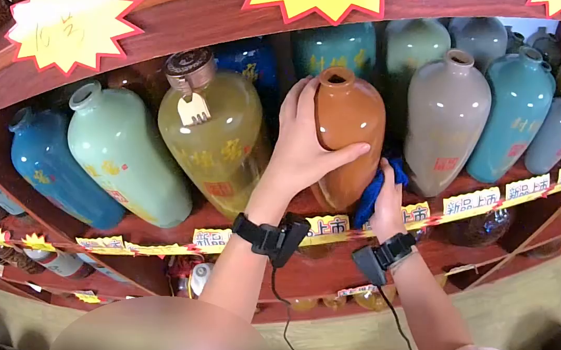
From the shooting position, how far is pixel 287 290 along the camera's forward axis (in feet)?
3.647

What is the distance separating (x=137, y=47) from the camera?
0.241 metres

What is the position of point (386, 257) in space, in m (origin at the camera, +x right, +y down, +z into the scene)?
(0.159, 0.128, 0.460)

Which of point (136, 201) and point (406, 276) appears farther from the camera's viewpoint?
point (136, 201)

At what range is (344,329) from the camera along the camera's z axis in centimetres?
130.0

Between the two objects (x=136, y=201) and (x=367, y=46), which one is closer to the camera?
(x=367, y=46)

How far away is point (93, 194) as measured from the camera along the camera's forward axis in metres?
0.529

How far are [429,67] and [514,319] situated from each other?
166.3 cm

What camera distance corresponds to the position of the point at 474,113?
376mm

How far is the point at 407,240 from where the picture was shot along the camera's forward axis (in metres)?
0.444

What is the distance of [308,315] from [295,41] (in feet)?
4.072

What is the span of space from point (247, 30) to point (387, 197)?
330 mm

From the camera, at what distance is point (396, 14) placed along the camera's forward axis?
0.224 meters

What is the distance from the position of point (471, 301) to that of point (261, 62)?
157.2 cm

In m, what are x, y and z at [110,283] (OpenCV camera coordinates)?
(-0.632, 0.421, 1.031)

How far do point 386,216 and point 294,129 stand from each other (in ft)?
0.687

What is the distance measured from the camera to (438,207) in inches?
21.95

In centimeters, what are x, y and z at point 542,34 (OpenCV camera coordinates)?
(61.8, -31.2, 50.7)

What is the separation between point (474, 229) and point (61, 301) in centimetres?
225.2

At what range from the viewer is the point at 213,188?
0.457 metres
